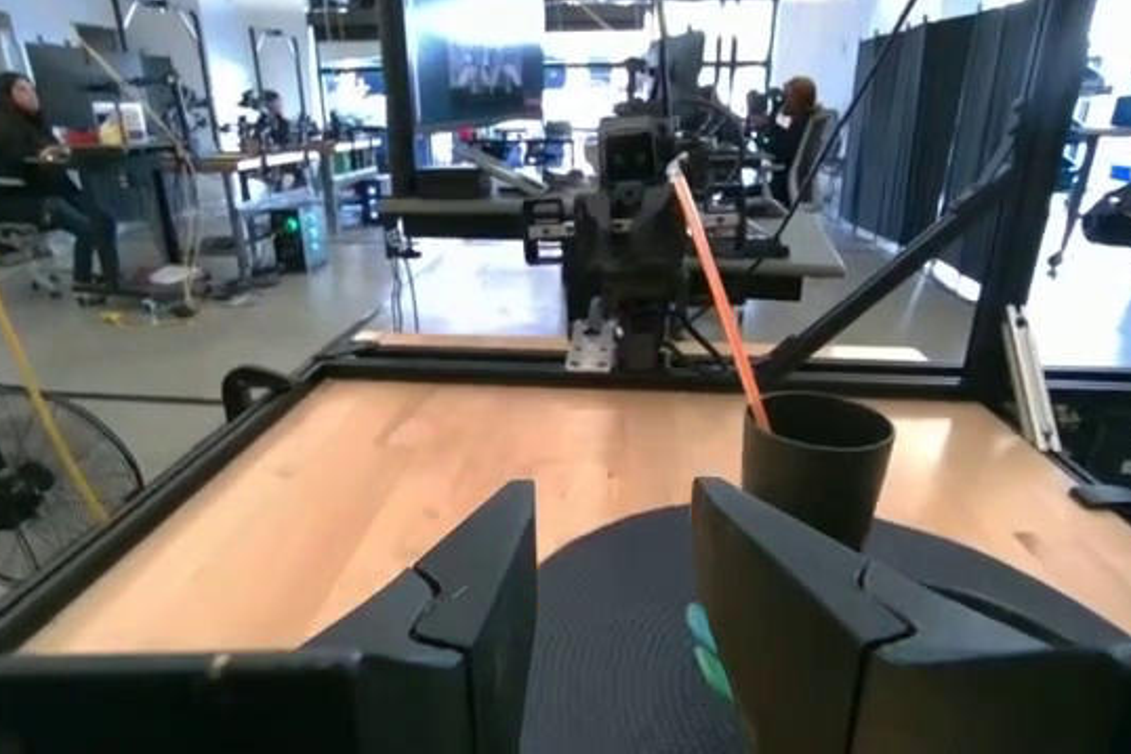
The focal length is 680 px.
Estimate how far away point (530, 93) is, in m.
1.516
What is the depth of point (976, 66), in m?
4.179
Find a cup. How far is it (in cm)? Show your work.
Pixel: (816, 461)
Edge pixels: (743, 439), (881, 483)
Size in pixels = sqrt((881 - 743)**2 + (483 - 439)**2) = 145 px
Physical size ~ 7.0 cm
Distance from the camera = focal length * physical size / size in pixels = 680 * 7.0 / 145 = 32.8 cm
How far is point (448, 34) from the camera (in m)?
1.184
